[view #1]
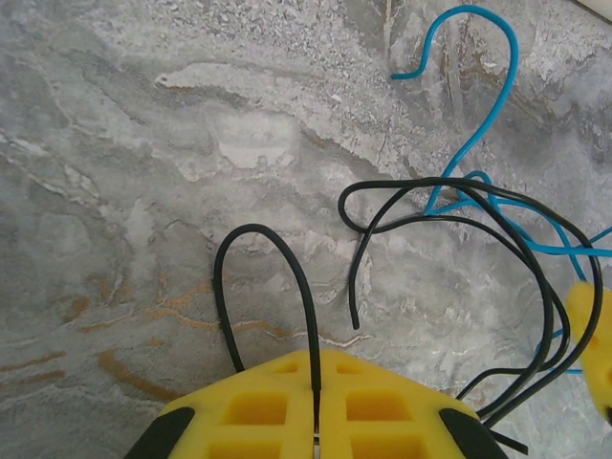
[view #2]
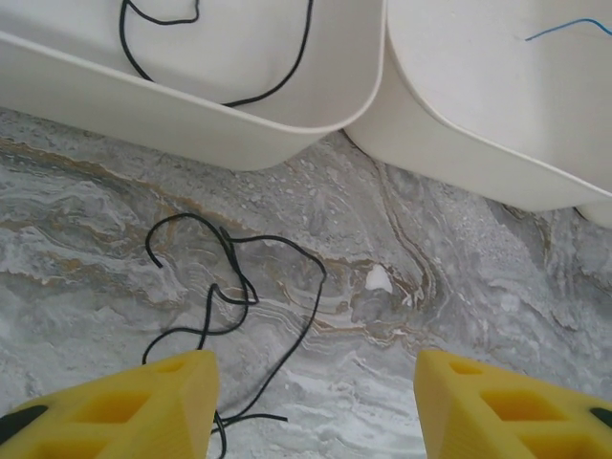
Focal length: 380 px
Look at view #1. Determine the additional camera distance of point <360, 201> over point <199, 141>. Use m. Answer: 0.027
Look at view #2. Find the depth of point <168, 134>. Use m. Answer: 0.162
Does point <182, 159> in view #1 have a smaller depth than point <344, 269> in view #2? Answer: Yes.
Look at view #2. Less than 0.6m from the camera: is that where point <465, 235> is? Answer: Yes.
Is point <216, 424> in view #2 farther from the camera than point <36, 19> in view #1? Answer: Yes.
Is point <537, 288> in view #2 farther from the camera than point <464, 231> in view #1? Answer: Yes.
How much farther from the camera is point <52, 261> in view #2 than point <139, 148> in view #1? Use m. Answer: 0.086
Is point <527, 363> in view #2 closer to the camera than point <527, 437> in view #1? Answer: No.
